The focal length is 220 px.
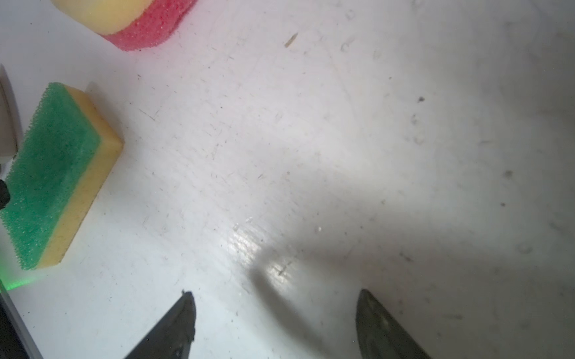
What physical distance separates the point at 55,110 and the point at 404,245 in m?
0.229

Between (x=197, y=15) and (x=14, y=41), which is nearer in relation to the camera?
(x=197, y=15)

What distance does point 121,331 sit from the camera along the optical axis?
14.6 centimetres

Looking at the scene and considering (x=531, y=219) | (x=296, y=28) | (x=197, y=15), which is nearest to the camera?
(x=531, y=219)

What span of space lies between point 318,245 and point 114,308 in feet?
0.492

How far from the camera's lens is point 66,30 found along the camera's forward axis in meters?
0.178

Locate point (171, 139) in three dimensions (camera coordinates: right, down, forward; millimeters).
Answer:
(-72, -24, 135)

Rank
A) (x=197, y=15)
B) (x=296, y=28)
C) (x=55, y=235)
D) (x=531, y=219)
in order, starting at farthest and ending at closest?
1. (x=55, y=235)
2. (x=197, y=15)
3. (x=296, y=28)
4. (x=531, y=219)

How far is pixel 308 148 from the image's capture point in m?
0.108

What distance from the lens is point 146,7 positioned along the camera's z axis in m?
0.116

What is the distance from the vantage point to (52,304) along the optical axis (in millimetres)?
173

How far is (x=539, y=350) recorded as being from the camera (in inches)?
3.23

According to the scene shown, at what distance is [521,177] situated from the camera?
0.085 m

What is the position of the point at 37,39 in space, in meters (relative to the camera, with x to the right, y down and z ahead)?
(-0.234, -0.123, 0.194)

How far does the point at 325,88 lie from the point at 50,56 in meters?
0.250

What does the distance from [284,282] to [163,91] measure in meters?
0.130

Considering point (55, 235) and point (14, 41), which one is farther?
point (14, 41)

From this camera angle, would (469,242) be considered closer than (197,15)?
Yes

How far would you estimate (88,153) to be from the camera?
0.138 metres

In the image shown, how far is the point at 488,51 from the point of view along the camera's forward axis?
0.290 feet

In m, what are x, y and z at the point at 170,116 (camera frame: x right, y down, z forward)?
(-0.074, -0.037, 0.136)

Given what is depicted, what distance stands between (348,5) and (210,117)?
0.286ft

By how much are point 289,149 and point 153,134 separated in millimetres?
94
